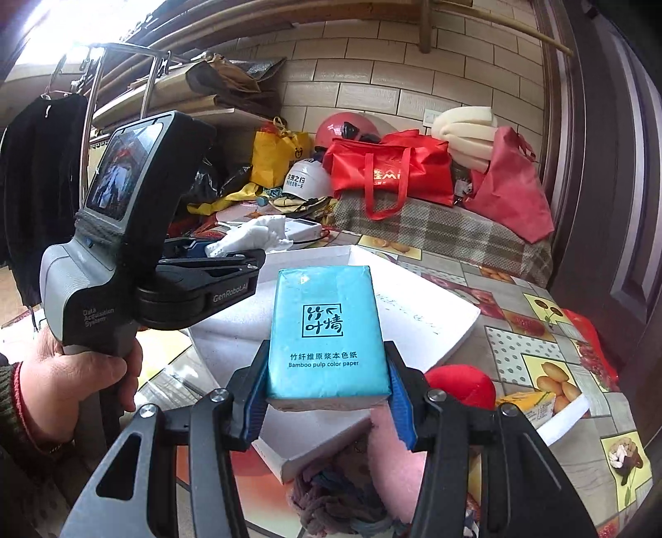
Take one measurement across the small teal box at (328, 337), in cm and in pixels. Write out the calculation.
Actual span: about 4.7 cm
Endpoints: (271, 338), (381, 337)
Span in pixels = sqrt((381 - 271)^2 + (338 - 337)^2) = 110 px
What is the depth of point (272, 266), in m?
0.352
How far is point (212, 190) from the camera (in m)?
0.896
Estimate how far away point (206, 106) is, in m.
0.625
